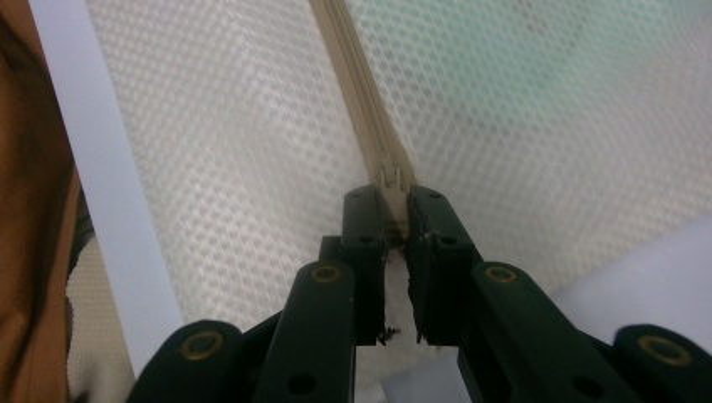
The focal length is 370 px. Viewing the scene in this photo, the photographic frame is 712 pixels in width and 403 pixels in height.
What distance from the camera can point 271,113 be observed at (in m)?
0.14

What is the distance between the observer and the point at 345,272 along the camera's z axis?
0.237ft

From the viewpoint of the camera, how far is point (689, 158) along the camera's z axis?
13.8 cm

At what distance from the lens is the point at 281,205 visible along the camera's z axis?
13.3 centimetres

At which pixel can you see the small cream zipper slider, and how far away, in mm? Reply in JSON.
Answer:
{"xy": [390, 177], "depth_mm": 103}

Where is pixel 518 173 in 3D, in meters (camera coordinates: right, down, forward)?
(0.061, -0.010, 0.137)

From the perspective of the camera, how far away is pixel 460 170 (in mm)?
136

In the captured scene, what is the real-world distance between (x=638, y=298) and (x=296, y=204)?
0.13 m

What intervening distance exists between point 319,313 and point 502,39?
134mm

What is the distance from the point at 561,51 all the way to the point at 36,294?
27.4 centimetres

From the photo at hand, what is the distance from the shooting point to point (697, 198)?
5.39 inches

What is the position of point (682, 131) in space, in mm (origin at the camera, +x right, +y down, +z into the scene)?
(126, -27, 139)

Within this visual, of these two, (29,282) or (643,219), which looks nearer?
(643,219)

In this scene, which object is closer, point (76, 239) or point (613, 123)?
point (613, 123)

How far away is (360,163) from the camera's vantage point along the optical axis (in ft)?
0.40

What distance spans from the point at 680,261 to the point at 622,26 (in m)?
0.09

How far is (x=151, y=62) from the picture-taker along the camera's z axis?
14.0 centimetres

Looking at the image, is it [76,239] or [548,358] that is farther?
[76,239]
